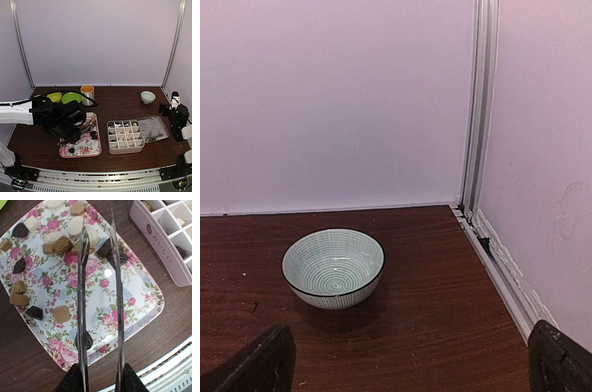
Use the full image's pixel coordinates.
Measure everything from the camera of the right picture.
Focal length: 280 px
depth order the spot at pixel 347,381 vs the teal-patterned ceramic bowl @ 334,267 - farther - the teal-patterned ceramic bowl @ 334,267
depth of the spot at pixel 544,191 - 315mm
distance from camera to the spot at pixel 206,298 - 283mm
